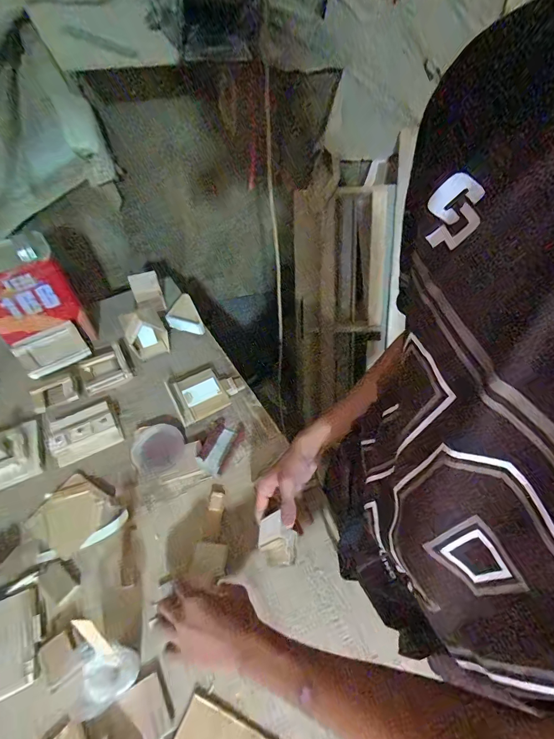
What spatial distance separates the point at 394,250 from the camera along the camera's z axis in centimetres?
130.4

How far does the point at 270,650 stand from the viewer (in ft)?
1.235

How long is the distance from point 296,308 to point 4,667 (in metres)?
1.137

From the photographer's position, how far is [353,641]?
500 millimetres

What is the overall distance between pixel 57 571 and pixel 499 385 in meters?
0.672

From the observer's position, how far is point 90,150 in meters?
0.876

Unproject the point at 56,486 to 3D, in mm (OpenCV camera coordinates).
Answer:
(-410, 218, 642)

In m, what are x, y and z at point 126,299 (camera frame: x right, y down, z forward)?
(-0.447, -0.207, 1.025)

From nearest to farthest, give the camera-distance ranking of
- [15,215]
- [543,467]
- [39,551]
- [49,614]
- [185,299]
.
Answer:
[543,467], [49,614], [39,551], [185,299], [15,215]

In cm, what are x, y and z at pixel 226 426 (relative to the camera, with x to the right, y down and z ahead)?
(-10.3, 11.8, 71.2)

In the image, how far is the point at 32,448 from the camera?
0.665 meters

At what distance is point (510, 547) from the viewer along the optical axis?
0.198 meters

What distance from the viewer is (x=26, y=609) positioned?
51.3 centimetres

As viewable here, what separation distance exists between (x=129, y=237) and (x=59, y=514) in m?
0.878

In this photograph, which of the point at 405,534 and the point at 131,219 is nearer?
the point at 405,534

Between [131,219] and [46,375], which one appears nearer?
[46,375]

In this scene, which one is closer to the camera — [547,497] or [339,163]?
[547,497]

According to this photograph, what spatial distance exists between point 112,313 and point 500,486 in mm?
1056

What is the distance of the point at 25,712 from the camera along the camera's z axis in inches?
17.45

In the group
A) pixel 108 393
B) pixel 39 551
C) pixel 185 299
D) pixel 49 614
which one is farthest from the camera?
pixel 185 299

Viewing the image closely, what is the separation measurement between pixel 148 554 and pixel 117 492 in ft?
0.406

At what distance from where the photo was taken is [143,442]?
672mm

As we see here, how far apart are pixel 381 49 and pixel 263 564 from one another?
1.227 m
